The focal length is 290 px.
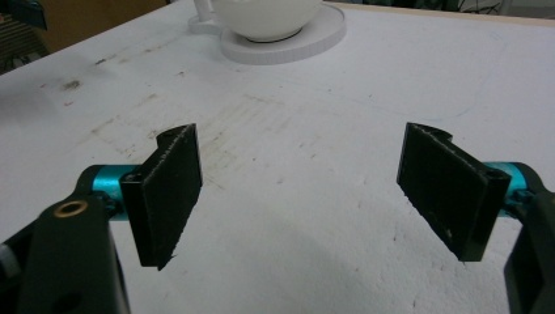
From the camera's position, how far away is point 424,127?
0.099 meters

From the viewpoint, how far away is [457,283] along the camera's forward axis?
0.436ft

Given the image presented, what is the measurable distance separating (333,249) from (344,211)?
26 millimetres

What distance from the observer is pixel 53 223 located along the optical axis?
6.1 cm

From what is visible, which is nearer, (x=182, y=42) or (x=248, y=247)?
(x=248, y=247)

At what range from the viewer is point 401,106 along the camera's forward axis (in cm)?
23.3

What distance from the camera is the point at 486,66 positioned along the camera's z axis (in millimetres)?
254

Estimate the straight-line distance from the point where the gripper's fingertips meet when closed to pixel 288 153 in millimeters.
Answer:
101

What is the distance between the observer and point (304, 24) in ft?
1.063

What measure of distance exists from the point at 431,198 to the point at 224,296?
0.363 feet

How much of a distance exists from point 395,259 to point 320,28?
0.286m

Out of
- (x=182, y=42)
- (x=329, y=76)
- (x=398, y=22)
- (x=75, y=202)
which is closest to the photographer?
(x=75, y=202)

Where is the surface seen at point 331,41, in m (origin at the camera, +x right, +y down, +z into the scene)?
(0.063, -0.133, 0.326)

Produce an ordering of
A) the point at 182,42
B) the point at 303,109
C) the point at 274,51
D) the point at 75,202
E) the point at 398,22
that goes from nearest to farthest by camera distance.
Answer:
the point at 75,202 < the point at 303,109 < the point at 274,51 < the point at 398,22 < the point at 182,42

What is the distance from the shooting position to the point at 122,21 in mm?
1687

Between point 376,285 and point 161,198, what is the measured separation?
0.369 ft

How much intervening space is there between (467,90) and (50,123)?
0.412 meters

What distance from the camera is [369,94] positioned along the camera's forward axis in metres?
0.251

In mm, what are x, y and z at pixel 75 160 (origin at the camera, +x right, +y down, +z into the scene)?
(-180, 3, 252)

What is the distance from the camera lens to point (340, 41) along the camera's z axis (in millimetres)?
338

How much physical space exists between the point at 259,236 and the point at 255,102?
143 mm

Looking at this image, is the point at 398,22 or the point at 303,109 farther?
the point at 398,22

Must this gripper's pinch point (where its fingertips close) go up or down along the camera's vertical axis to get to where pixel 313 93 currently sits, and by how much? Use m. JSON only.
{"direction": "up", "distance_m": 0.066}

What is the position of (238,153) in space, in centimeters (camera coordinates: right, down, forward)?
(-3.0, -0.2, 22.2)

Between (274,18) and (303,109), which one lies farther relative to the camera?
(274,18)

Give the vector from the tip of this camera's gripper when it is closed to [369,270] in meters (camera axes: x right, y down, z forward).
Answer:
(0.038, 0.051, 0.031)

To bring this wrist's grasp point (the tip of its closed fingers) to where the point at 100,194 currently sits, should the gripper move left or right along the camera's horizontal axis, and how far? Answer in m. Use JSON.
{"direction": "left", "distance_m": 0.057}
